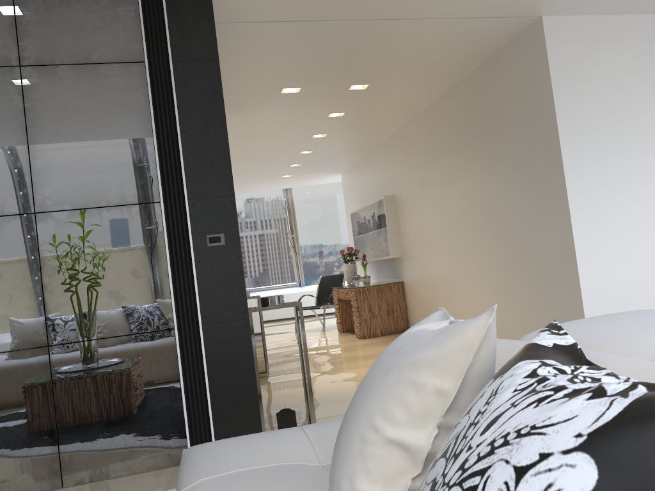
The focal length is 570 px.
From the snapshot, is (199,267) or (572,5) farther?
(572,5)

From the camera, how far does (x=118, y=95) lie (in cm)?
346

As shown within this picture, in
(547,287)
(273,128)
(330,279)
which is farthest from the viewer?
(330,279)

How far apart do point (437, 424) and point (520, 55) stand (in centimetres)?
473

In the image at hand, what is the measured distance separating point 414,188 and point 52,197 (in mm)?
5142

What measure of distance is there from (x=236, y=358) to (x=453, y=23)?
10.3ft

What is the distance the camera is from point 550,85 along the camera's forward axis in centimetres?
463

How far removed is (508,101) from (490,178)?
0.81 meters

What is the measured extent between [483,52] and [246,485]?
15.7 ft

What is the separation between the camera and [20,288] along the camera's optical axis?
3.26 meters

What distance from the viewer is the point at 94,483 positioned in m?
3.26

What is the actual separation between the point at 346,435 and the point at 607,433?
630mm

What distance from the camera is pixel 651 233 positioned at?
15.5 ft

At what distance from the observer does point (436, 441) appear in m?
0.96

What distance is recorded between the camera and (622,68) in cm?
478

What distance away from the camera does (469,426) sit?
748 millimetres

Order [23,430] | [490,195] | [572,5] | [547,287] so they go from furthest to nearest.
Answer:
1. [490,195]
2. [547,287]
3. [572,5]
4. [23,430]

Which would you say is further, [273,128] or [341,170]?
[341,170]

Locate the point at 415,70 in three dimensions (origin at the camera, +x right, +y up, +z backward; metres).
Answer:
(0.86, 1.73, -5.58)

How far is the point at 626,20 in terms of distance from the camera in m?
4.82

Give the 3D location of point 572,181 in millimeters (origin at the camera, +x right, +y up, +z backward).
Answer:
(1982, 516, -4595)

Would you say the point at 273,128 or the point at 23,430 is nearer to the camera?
the point at 23,430

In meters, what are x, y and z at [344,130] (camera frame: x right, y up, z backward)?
(0.23, 1.56, -7.69)
